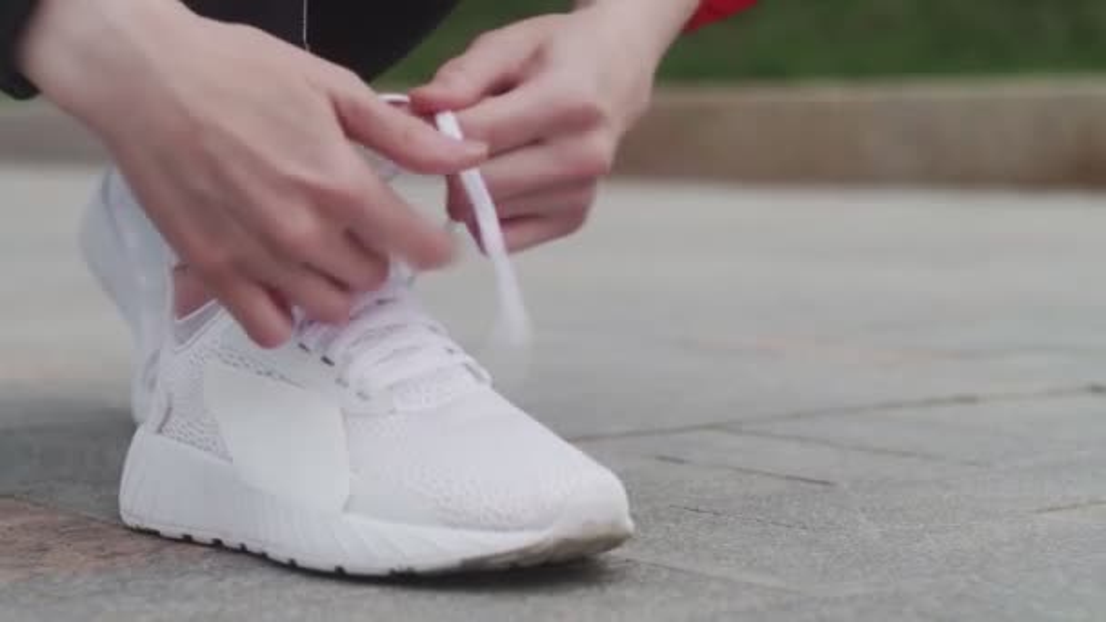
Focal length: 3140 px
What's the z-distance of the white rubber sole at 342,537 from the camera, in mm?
Maybe 1451 mm.
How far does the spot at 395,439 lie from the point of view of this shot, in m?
1.476 m from the camera.
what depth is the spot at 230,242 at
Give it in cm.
136.8 cm or so.
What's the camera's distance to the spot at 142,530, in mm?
I'd say 1573 mm.
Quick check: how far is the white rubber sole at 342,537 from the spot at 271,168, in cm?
Best guess: 19.9 cm.
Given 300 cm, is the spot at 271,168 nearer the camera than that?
yes
